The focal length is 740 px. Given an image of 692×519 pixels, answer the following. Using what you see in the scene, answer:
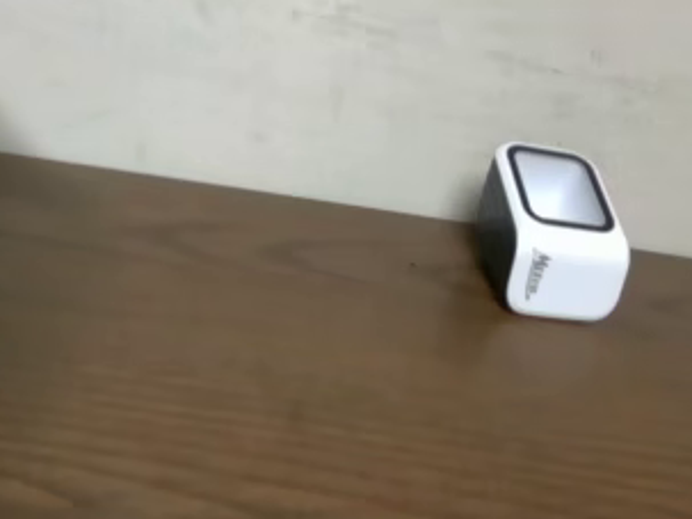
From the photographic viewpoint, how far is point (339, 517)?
0.318 metres

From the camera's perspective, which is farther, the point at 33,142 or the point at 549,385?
the point at 33,142

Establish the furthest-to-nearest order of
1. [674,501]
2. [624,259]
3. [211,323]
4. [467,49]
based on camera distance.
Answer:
[467,49] > [624,259] > [211,323] > [674,501]

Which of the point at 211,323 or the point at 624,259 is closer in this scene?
the point at 211,323

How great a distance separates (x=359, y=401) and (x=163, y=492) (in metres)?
0.121

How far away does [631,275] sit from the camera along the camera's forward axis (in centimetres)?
61.4

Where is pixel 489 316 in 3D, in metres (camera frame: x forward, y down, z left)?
(0.505, 0.040, -0.099)

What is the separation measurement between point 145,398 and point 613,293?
1.059 ft

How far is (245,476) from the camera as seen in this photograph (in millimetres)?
327

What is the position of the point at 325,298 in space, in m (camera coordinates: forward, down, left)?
(0.480, 0.026, 0.013)

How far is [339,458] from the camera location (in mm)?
350

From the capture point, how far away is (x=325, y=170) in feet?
1.976

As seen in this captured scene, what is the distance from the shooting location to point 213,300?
1.474 feet

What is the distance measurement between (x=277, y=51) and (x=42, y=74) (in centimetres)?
17.0

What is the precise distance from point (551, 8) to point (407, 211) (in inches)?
7.46

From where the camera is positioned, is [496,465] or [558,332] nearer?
[496,465]

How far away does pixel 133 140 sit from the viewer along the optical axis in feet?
1.897

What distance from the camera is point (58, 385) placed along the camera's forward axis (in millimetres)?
355

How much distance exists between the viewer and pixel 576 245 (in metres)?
0.492

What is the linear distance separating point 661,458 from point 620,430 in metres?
0.027

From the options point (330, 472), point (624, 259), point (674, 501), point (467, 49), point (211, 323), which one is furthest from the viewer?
point (467, 49)

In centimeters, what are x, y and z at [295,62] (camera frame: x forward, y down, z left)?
(56.2, -14.4, 3.7)

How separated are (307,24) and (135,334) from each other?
10.66 inches
